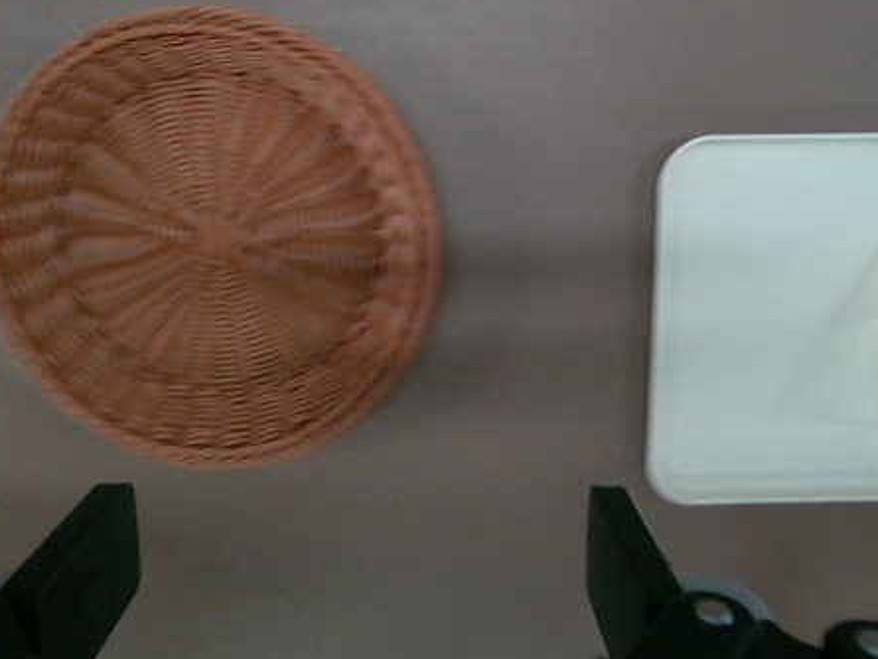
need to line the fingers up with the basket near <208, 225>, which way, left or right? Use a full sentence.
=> The side of the gripper that the basket near <208, 225> is on is the left.
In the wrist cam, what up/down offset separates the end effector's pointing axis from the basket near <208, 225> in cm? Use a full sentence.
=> In the wrist camera image, the vertical offset of the basket near <208, 225> from the gripper's pointing line is 1.0 centimetres up.
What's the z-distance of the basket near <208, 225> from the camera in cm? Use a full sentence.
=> The z-distance from the camera to the basket near <208, 225> is 51.6 centimetres.
